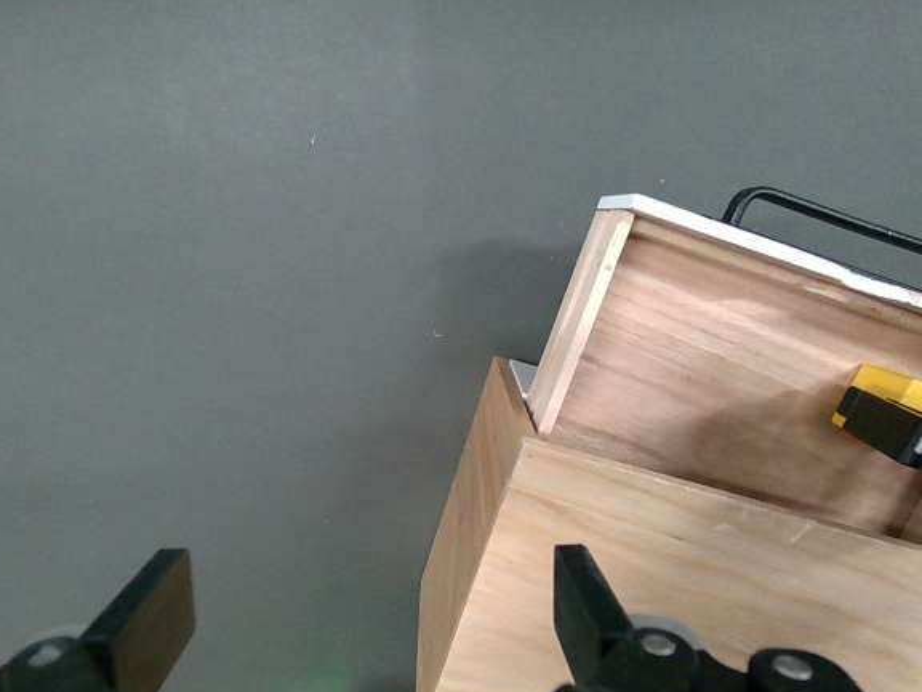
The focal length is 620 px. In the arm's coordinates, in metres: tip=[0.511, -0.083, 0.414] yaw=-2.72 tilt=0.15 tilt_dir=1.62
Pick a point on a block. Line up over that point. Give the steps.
Block: at (876, 406)
Spot straight below the gripper: (427, 316)
Gap right in the picture ≈ 0.305 m
Gap up in the picture ≈ -0.037 m
Picture right, in the arm's axes = (cos(yaw), sin(yaw)) = (cos(-2.72), sin(-2.72)) = (-0.912, -0.409)
Picture up, in the arm's axes = (-sin(yaw), cos(yaw)) = (0.409, -0.912)
Move = gap right × picture right + gap up × picture up = 0.305 × (-0.912, -0.409) + (-0.037) × (0.409, -0.912) = (-0.293, -0.091) m
Target = tip + move = (0.511, -0.083) + (-0.293, -0.091) = (0.218, -0.174) m
Distance to move = √((-0.293)² + (-0.091)²) = 0.307 m
Lined up before the move (within 0.02 m)? 0.307 ≥ 0.02, so no
